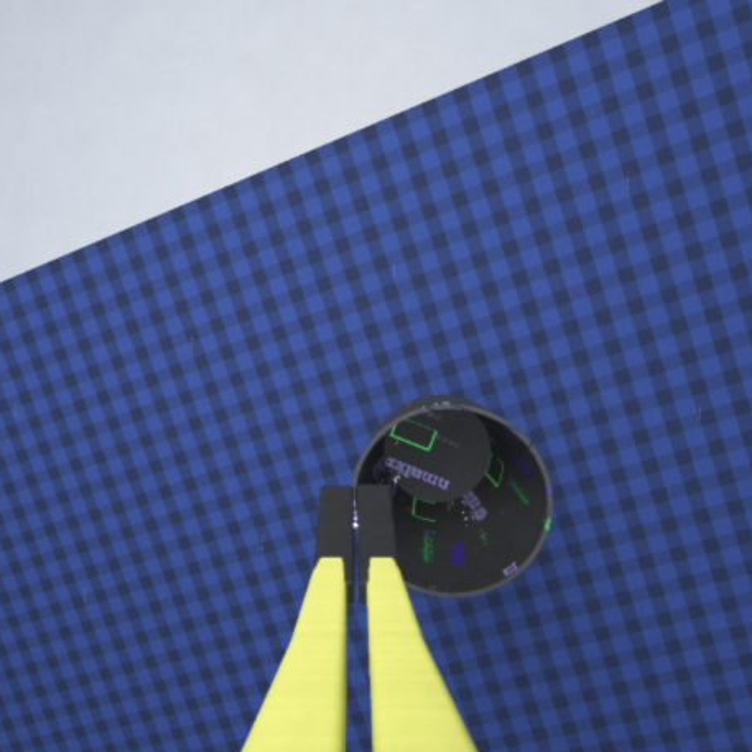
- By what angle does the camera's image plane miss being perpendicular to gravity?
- 5 degrees
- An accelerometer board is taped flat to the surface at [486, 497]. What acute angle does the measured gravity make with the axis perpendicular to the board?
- 84 degrees
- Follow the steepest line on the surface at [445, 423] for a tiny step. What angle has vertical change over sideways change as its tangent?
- 0 degrees
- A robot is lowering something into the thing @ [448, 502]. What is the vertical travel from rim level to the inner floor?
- 0.112 m
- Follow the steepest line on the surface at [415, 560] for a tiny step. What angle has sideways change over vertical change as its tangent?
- 1 degree
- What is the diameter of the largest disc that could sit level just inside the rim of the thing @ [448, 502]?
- 0.085 m
